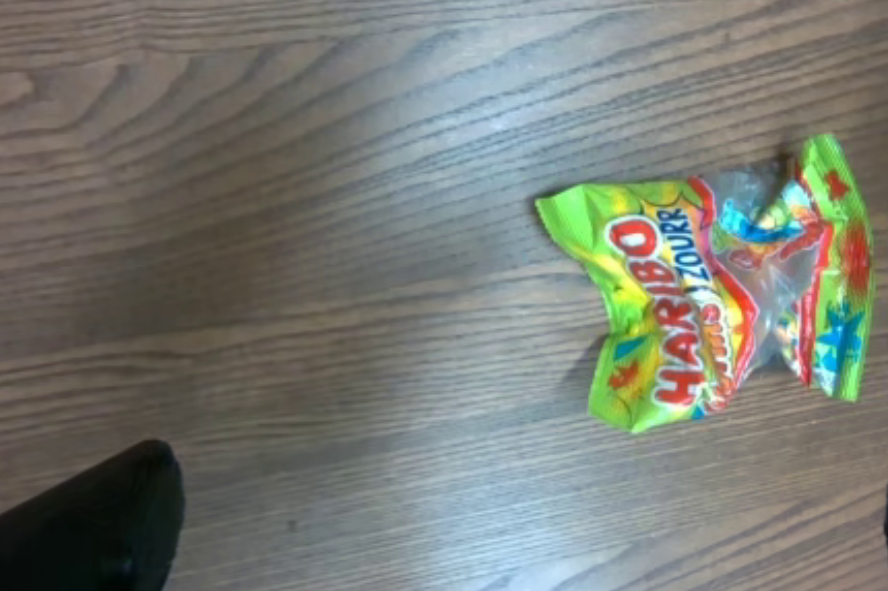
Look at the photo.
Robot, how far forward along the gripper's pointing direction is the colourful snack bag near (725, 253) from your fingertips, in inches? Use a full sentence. Measured along the approach axis, the fingertips are short of the colourful snack bag near (725, 253) by 8.5 in.
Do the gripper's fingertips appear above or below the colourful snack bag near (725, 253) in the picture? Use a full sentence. The gripper's fingertips appear below the colourful snack bag near (725, 253) in the picture.
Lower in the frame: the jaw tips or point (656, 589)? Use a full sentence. In the frame, point (656, 589) appears lower than the jaw tips.
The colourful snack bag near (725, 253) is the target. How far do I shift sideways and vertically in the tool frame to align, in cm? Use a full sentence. To center the colourful snack bag near (725, 253) on the tool axis, the gripper moves 9.6 cm to the right and 7.3 cm down.
